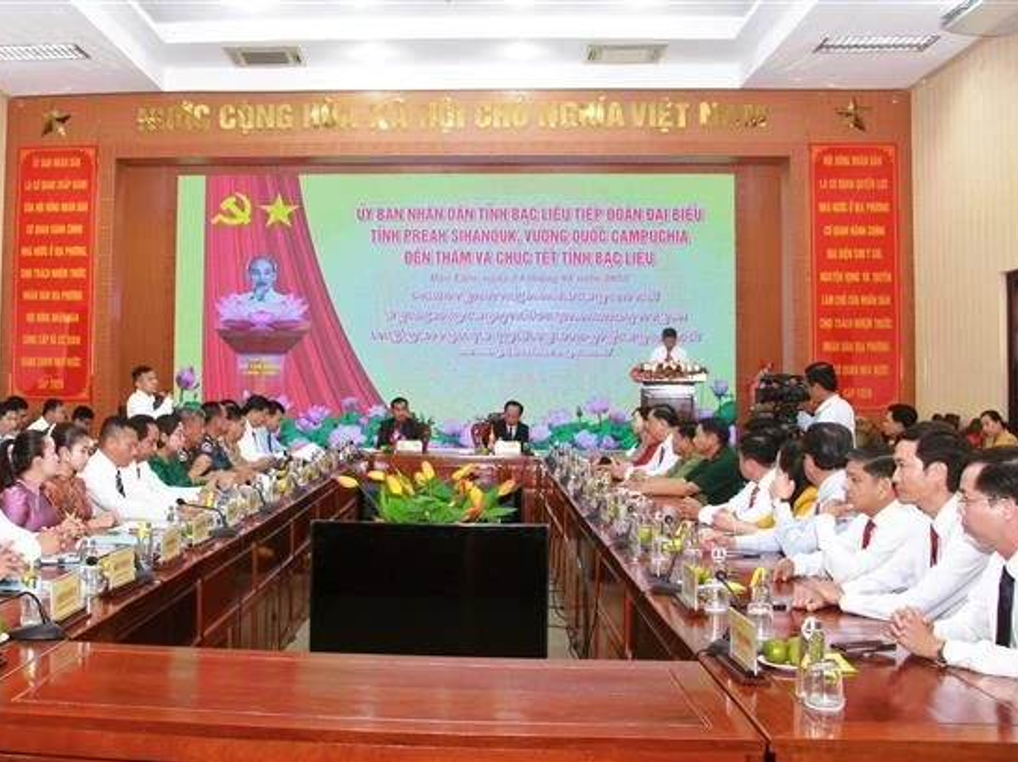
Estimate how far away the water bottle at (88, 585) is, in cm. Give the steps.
Edges: (87, 556), (91, 613)
Actual size across the line of sight ≈ 11.9 cm
Size in the image = √((91 - 87)² + (613 - 556)²) = 57 px
Focal length ≈ 1020 px
Depth = focal length · actual size / size in the image = 1020 · 11.9 / 57 = 212.9 cm
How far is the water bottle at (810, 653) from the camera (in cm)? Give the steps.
Edges: (809, 615), (803, 700)
Actual size across the line of sight ≈ 12.0 cm
Size in the image = √((809 - 803)² + (700 - 615)²) = 85 px
Depth = focal length · actual size / size in the image = 1020 · 12.0 / 85 = 144.0 cm
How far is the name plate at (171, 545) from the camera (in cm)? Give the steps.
Edges: (170, 524), (169, 560)
Actual size across the line of sight ≈ 9.6 cm
Size in the image = √((170 - 169)² + (560 - 524)²) = 36 px
Depth = focal length · actual size / size in the image = 1020 · 9.6 / 36 = 272.0 cm
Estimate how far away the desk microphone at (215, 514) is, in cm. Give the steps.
Edges: (183, 517), (233, 525)
Actual size across the line of sight ≈ 16.0 cm
Size in the image = √((233 - 183)² + (525 - 517)²) = 51 px
Depth = focal length · actual size / size in the image = 1020 · 16.0 / 51 = 320.0 cm
